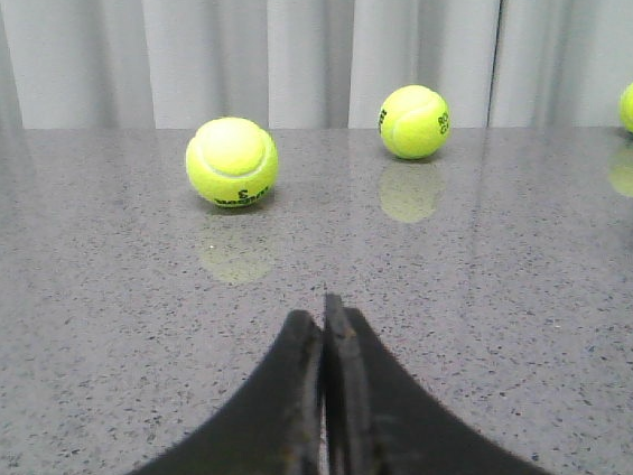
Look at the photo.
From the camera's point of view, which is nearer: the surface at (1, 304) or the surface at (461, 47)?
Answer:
surface at (1, 304)
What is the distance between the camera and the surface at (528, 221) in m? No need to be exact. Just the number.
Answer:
0.40
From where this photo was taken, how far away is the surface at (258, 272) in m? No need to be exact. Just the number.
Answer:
0.34
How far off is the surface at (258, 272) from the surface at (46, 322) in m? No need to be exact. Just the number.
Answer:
0.12
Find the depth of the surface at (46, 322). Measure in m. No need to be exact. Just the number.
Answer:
0.29
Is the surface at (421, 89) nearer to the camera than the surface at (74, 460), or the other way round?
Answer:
surface at (74, 460)
